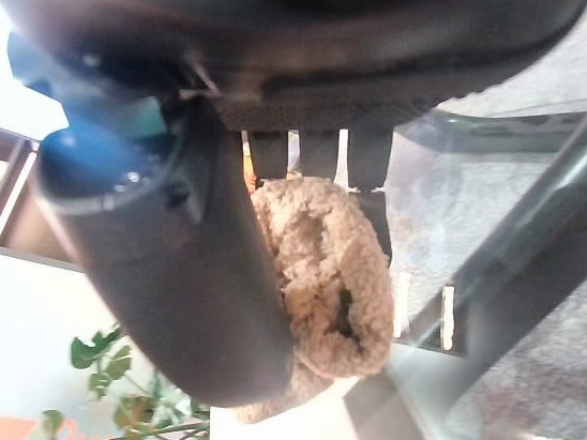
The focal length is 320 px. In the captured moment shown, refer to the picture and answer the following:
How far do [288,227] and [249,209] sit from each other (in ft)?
0.058

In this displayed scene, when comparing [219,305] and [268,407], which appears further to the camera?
[268,407]

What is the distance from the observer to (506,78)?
0.054 meters

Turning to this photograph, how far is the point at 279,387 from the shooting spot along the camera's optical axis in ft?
0.304

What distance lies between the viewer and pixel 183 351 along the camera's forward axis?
0.077 meters

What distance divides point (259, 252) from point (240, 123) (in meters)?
0.030

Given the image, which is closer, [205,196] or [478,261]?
[205,196]

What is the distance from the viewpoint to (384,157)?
0.105 m

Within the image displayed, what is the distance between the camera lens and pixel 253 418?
3.99 inches

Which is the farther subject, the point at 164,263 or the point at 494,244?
the point at 494,244

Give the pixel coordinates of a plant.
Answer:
(118, 400)

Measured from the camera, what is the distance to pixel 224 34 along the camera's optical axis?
0.046 m

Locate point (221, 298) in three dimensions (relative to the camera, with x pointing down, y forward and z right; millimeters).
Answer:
(17, 71, -16)

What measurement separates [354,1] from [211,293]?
58mm

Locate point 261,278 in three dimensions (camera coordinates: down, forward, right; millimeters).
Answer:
(14, 78, -8)

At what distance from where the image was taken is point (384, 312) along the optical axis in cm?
8.4

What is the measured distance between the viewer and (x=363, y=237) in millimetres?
84
